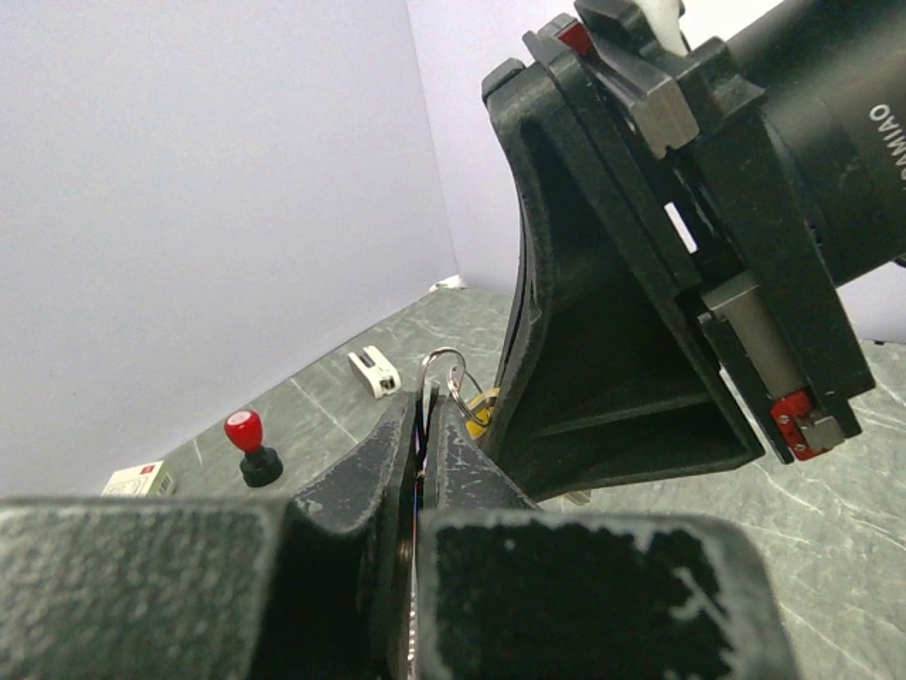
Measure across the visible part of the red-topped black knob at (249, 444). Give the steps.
Physical size ≈ 8.2 cm
Endpoints: (235, 413), (268, 483)
Size in pixels = sqrt((268 - 235)^2 + (483 - 413)^2) = 77 px
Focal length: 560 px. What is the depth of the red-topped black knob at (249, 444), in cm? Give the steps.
Depth = focal length * physical size / size in pixels = 560 * 8.2 / 77 = 59.6 cm
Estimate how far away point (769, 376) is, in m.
0.110
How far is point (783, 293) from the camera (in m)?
0.096
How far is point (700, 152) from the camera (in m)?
0.082
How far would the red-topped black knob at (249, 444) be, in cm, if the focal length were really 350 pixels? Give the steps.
Depth = focal length * physical size / size in pixels = 350 * 8.2 / 77 = 37.3 cm
